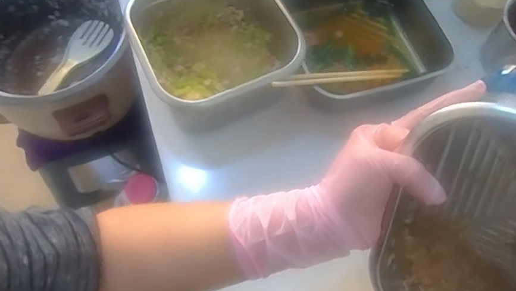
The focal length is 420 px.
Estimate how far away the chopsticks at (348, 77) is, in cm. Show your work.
Opposite edges: (271, 82), (406, 72)
Physical size ≈ 17.0 cm
Size in the image = sqrt((406 - 271)^2 + (82 - 72)^2) = 135 px
Distance = focal length * physical size / size in the image = 420 * 17.0 / 135 = 52.9 cm
